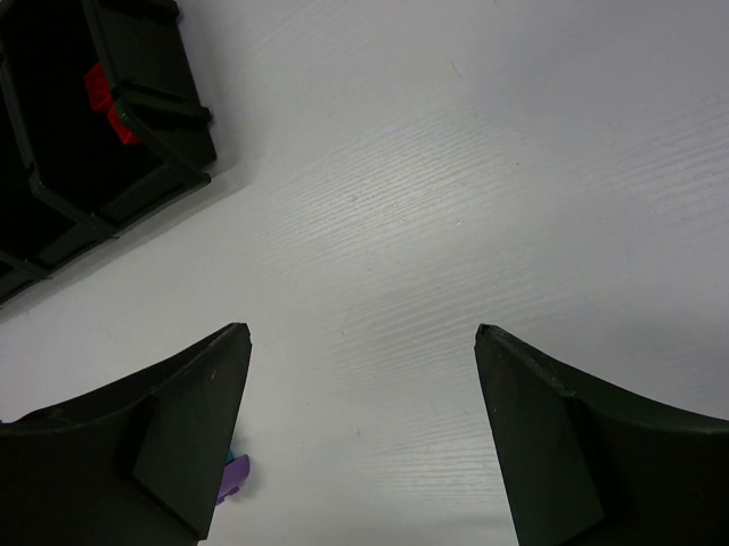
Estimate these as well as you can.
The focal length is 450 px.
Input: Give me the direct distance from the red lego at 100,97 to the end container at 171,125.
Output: approx. 4.5 inches
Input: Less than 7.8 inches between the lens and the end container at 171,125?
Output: no
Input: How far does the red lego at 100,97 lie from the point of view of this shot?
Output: approx. 14.6 inches
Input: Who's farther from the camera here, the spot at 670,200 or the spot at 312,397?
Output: the spot at 312,397
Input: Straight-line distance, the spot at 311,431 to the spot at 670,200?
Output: approx. 10.3 inches
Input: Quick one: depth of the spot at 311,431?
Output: approx. 12.8 inches
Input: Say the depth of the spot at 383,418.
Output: approx. 11.5 inches
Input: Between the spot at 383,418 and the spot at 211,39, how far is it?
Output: approx. 12.0 inches
